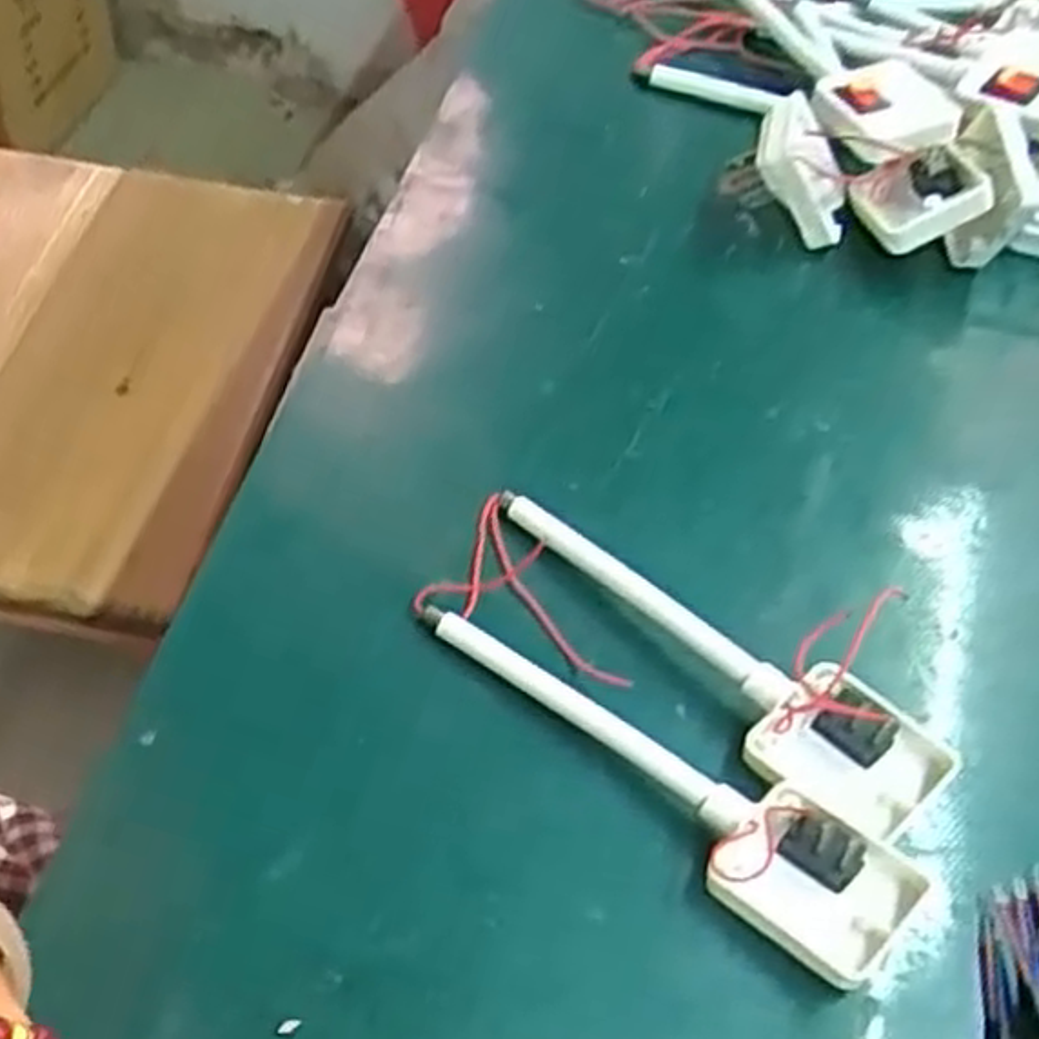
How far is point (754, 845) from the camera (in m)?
0.326
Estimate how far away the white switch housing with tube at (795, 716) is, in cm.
35.4
